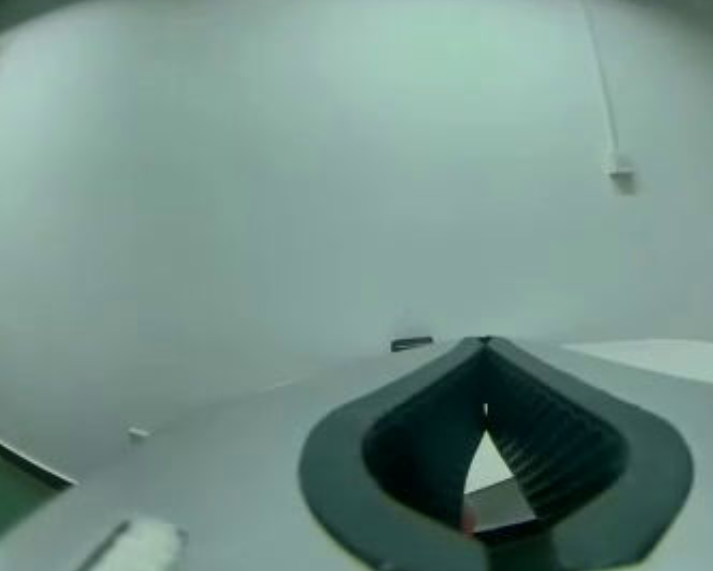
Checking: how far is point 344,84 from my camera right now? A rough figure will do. 91 cm.
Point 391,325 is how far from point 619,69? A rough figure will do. 121 cm.
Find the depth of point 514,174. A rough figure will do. 84 cm.
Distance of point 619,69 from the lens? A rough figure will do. 71 cm.
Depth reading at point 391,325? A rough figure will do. 95 cm.
